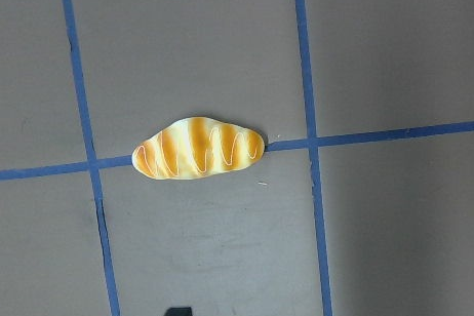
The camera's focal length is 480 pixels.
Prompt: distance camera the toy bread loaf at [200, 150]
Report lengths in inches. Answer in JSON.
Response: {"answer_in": 18.9}

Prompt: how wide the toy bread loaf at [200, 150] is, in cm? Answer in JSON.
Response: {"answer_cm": 6.1}

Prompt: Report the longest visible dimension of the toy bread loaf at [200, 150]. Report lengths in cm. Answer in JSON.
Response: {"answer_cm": 13.5}

